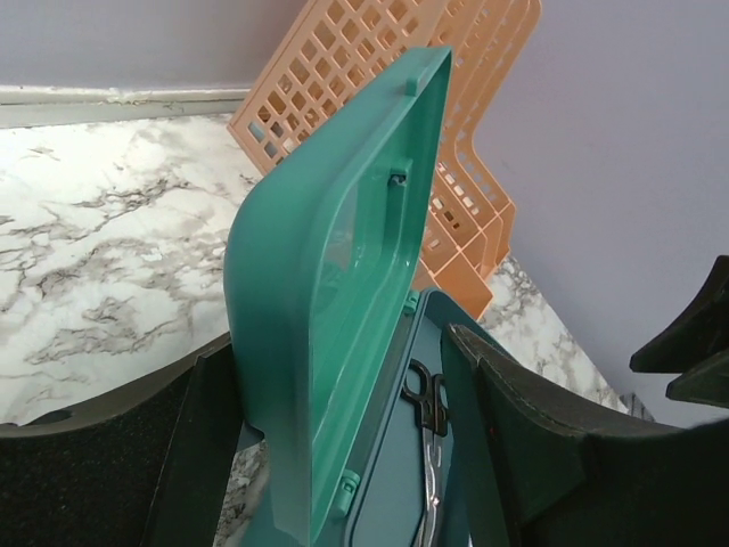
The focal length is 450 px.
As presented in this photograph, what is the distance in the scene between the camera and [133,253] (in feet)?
1.097

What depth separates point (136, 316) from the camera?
0.312 metres

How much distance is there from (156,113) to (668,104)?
692 mm

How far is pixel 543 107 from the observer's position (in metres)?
0.736

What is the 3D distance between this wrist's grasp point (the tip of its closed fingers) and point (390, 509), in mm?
142

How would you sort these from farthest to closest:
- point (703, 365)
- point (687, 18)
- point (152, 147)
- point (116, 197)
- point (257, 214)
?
point (687, 18)
point (152, 147)
point (116, 197)
point (703, 365)
point (257, 214)

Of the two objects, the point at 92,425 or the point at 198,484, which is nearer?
the point at 92,425

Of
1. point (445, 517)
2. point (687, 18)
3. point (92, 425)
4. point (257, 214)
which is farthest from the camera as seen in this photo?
point (687, 18)

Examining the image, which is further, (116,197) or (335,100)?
(335,100)

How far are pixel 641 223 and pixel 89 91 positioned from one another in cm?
77.2

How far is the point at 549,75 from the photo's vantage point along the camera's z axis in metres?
0.715

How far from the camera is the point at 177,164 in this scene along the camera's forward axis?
0.405 metres

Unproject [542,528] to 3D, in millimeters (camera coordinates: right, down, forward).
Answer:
(28, 40, 71)

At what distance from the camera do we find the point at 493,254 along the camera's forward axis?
63.5 cm

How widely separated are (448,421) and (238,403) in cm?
21.0

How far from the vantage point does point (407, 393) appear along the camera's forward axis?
29.0 centimetres

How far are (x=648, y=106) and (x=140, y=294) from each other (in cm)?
73.3

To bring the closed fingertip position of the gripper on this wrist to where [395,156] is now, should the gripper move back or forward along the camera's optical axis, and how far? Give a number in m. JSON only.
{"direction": "forward", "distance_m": 0.111}

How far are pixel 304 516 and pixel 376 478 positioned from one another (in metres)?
0.114

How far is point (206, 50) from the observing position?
1.456 feet

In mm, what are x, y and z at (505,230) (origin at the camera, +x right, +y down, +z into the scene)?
(211, -75, 689)

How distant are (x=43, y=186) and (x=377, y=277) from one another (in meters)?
0.249

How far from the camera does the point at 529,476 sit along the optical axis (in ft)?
0.243

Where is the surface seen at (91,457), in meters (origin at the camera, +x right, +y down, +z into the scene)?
(-0.038, 0.025, 0.061)

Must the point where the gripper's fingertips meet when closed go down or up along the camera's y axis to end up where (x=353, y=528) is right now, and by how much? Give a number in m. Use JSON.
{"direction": "down", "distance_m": 0.103}

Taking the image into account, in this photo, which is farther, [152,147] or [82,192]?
[152,147]

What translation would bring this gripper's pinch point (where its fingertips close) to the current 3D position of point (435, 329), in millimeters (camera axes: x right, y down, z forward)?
(59, 21, 200)
